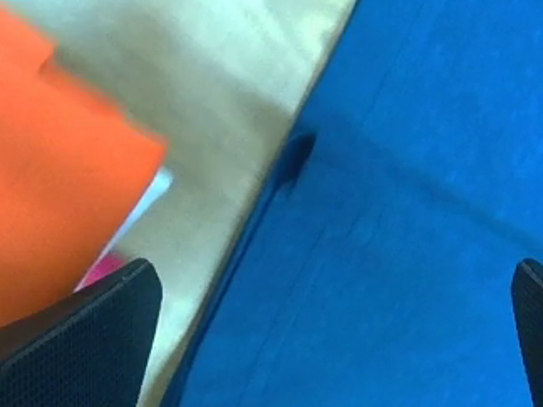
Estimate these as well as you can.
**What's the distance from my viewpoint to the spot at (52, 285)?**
13.2 cm

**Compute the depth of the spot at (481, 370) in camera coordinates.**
23.9 cm

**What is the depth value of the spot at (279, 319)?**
21.6 cm

